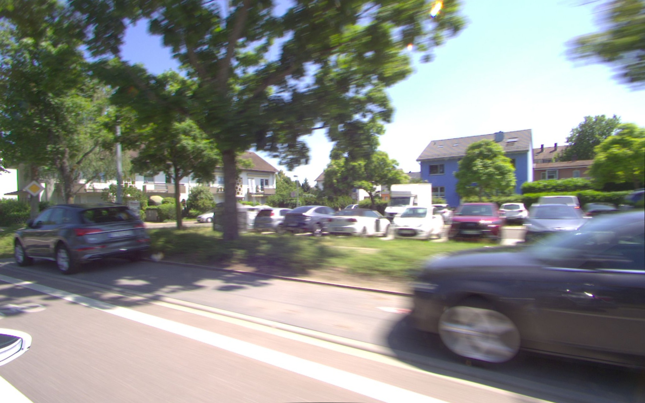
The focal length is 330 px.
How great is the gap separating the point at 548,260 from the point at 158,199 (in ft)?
136

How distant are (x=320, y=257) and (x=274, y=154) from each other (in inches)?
148

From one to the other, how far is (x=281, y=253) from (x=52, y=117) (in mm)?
14907

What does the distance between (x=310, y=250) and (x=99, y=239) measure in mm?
5068

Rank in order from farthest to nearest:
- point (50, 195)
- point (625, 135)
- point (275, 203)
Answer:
point (275, 203) → point (50, 195) → point (625, 135)

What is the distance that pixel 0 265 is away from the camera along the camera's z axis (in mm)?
9796

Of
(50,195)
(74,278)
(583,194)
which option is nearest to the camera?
(74,278)

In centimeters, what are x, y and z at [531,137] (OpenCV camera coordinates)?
(2491, -805, 3942)

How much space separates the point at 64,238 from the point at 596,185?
3174 centimetres

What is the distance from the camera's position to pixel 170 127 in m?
11.3

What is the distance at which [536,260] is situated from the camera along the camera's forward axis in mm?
3135

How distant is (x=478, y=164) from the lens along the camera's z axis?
27176 mm

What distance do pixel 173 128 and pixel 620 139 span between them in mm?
28432

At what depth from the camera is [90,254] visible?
7.71m

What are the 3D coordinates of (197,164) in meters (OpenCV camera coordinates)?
(-8.22, -2.72, 21.61)

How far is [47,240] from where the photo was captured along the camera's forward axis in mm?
8457

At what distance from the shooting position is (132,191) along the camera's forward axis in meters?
31.7

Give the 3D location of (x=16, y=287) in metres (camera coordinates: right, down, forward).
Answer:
(-6.17, 1.54, 6.65)

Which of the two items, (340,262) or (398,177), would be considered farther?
(398,177)

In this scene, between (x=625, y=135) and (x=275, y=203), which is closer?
(x=625, y=135)

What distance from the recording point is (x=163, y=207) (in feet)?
111

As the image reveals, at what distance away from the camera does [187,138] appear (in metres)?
18.0

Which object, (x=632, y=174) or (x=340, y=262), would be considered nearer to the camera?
(x=340, y=262)
